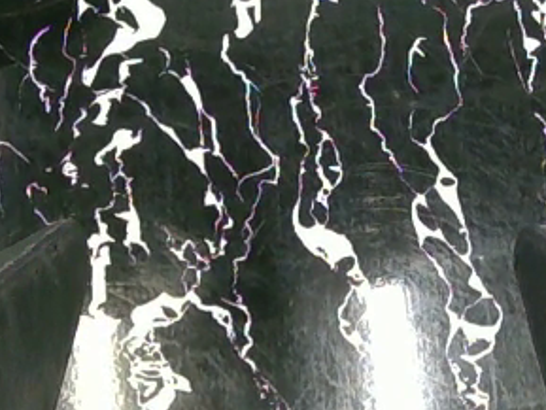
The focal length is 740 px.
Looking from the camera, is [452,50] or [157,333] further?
[452,50]

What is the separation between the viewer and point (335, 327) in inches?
12.99

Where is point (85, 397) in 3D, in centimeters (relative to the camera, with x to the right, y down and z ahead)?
(-7.8, 8.1, 32.2)

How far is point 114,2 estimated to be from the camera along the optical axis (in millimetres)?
344

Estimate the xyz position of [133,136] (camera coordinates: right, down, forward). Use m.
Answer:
(-0.063, -0.031, 0.336)

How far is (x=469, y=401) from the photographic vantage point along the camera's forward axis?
32.9cm

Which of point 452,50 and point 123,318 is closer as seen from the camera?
point 123,318

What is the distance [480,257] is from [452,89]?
0.081m

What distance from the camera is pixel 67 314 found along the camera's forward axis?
0.461ft

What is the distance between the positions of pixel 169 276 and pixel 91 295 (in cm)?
3.4

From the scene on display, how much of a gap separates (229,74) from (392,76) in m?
0.077

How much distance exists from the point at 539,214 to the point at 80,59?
225 millimetres

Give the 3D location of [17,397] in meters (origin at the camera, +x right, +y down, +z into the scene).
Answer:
(-0.039, 0.030, 0.118)

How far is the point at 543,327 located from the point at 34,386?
90mm

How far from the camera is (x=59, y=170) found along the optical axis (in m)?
0.333

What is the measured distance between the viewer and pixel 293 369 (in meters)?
0.327

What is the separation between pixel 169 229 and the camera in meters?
0.332

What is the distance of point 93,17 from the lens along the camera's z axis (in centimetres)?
34.2

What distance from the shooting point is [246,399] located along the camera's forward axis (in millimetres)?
325

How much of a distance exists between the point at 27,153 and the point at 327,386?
168 mm
